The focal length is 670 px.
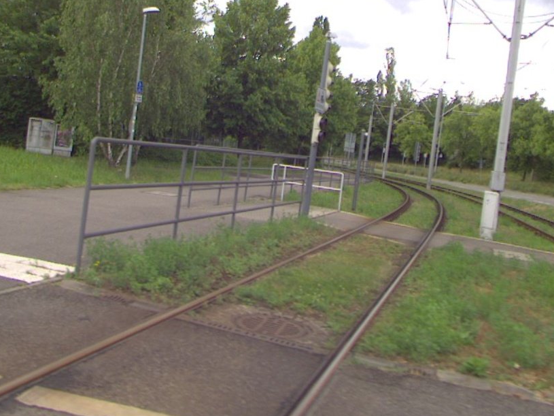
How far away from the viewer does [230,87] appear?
36.4 m

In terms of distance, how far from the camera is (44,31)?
89.7 feet

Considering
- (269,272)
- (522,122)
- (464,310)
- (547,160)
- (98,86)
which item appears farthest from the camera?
(522,122)

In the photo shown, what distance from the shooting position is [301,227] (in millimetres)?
12673

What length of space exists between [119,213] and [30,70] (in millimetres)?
17983

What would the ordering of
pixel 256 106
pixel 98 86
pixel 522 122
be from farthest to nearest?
1. pixel 522 122
2. pixel 256 106
3. pixel 98 86

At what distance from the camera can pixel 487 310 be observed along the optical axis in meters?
7.38

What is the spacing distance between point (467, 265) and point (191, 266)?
17.9 feet

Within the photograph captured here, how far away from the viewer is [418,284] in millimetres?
9438

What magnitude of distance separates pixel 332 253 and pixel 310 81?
3677cm

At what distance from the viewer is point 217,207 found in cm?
1579

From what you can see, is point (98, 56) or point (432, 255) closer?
point (432, 255)

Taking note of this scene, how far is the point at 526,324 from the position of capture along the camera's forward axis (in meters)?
7.69

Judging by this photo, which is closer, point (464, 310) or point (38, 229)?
point (464, 310)

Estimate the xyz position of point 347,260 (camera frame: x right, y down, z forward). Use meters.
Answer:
(1.09, 0.77, 10.73)

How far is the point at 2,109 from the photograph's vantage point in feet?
93.9

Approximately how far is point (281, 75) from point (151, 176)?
697 inches

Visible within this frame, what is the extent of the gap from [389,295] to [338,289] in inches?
29.9

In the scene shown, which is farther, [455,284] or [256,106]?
[256,106]

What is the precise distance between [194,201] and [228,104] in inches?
995

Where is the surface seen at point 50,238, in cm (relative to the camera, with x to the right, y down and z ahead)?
(-300, 39, 876)

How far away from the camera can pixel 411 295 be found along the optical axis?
28.2ft

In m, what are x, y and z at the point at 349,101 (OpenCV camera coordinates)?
(5.09, -7.27, 47.45)
